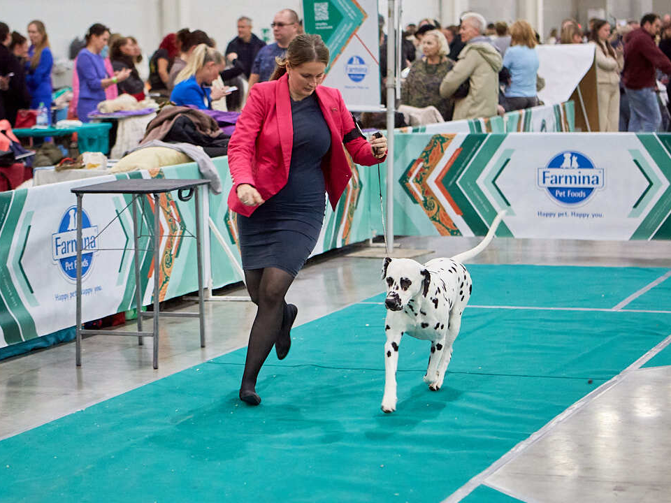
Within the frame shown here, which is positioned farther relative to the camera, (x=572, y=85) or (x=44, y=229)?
(x=572, y=85)

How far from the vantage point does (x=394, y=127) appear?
1009 cm

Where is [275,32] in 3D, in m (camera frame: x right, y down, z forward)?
(-0.56, -2.02, 9.94)

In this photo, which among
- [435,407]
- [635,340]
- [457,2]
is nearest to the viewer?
[435,407]

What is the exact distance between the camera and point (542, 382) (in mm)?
5381

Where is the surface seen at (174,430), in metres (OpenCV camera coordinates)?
(-0.71, 0.79, 4.73)

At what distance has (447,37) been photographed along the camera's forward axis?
17.7 meters

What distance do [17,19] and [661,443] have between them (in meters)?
14.6

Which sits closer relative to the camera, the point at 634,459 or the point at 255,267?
the point at 634,459

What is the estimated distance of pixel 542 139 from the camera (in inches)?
358

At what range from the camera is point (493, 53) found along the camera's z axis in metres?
11.5

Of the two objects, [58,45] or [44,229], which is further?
[58,45]

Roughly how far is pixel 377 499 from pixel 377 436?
731 mm

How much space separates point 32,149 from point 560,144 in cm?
573

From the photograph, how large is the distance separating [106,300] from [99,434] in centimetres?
219

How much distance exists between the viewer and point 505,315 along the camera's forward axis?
7.02m

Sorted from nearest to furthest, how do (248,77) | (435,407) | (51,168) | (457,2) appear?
(435,407)
(51,168)
(248,77)
(457,2)

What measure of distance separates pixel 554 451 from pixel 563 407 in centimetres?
64

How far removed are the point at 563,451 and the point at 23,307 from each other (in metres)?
3.28

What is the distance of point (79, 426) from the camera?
15.9ft

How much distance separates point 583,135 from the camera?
8949 mm

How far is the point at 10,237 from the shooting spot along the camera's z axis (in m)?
6.01

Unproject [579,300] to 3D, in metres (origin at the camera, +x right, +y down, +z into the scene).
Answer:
(1.69, 0.34, 7.43)
